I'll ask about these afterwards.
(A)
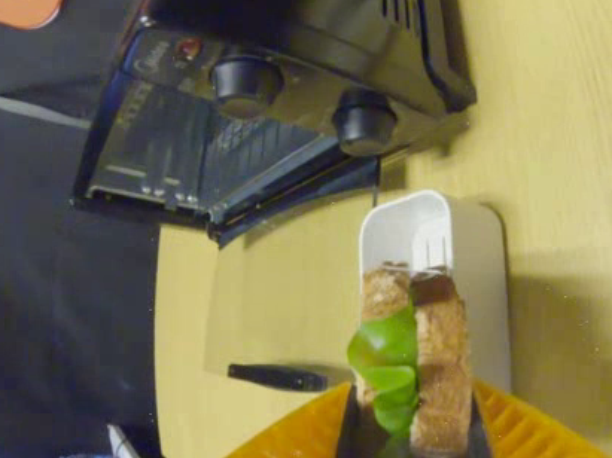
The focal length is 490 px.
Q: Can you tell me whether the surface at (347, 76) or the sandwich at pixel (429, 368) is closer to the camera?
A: The sandwich at pixel (429, 368) is the nearer one.
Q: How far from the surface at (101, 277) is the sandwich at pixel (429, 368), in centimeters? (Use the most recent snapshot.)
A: They're about 137.1 centimetres apart.
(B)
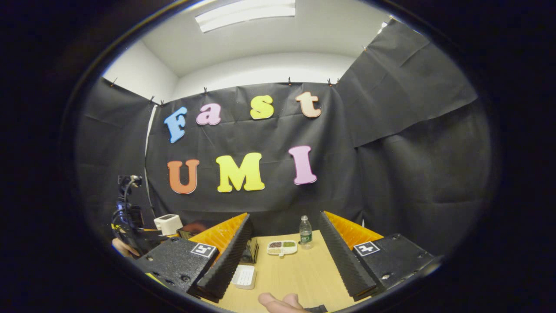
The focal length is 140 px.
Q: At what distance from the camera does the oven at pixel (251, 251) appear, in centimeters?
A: About 47.5 centimetres.
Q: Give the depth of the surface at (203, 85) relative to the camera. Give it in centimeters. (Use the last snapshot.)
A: 163.2 centimetres.
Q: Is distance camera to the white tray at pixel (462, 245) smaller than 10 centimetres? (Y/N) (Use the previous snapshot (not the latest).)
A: N
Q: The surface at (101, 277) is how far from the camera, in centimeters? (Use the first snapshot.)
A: It's roughly 132.5 centimetres from the lens.
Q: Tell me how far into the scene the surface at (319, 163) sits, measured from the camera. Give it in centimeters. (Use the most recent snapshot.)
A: That's 103.4 centimetres.
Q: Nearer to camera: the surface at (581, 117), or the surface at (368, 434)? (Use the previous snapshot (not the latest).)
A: The surface at (368, 434), it seems.
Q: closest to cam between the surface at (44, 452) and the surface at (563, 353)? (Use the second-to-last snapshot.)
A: Closer: the surface at (563, 353)
